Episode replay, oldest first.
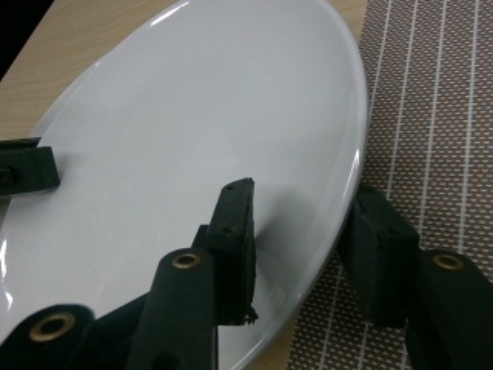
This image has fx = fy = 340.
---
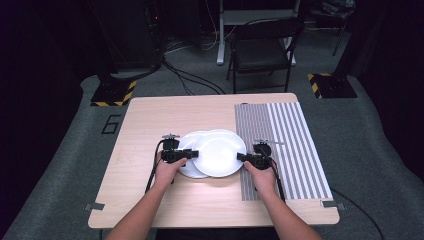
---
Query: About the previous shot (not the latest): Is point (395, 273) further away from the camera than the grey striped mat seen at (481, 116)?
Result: no
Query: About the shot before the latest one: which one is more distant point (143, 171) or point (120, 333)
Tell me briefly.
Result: Farther: point (143, 171)
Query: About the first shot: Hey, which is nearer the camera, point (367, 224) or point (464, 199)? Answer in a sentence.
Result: That's point (367, 224).
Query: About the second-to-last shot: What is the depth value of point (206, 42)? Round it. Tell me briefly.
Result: 0.18 meters, roughly.
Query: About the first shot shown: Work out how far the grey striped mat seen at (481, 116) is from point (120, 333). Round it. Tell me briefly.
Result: ~0.13 meters
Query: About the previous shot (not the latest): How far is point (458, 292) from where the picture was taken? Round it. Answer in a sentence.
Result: The camera is 0.06 meters from point (458, 292).
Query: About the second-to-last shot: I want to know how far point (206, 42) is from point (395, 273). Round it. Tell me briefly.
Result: 0.15 meters
